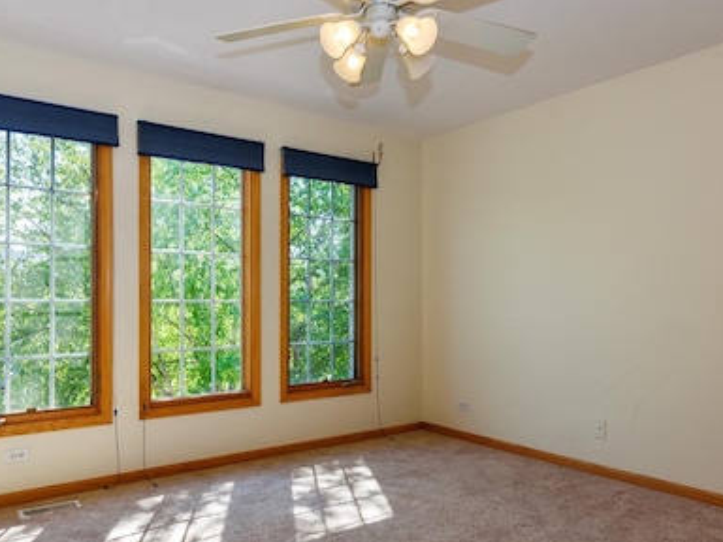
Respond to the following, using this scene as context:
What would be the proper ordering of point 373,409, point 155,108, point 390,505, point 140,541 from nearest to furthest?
point 140,541 → point 390,505 → point 155,108 → point 373,409

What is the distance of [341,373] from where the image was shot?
5.06m

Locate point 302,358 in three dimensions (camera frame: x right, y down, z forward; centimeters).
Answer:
(-49, 72, 478)

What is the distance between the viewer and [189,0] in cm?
302

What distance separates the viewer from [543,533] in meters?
3.03

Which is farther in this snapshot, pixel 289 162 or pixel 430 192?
pixel 430 192

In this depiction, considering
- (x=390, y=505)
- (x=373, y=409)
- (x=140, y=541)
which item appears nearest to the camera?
(x=140, y=541)

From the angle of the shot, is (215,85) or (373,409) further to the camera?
(373,409)

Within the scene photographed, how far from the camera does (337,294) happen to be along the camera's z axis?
5068 mm

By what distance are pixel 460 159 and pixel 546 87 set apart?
1087 mm

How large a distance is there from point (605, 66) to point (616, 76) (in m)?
0.22

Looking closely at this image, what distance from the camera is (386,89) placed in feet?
14.0

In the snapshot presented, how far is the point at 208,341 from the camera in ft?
13.9

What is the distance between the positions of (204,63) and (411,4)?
1.78 meters

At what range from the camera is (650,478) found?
12.6 feet

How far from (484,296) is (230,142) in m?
2.39

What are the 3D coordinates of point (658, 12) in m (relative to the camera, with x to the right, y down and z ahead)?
(1.53, -1.33, 3.27)

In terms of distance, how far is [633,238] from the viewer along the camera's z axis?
160 inches

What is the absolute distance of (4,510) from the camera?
315 centimetres

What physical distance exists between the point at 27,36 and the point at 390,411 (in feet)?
12.7

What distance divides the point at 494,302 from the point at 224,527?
2.86 meters

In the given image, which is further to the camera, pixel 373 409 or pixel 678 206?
pixel 373 409

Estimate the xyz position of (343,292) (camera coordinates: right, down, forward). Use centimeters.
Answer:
(-17, 20, 511)
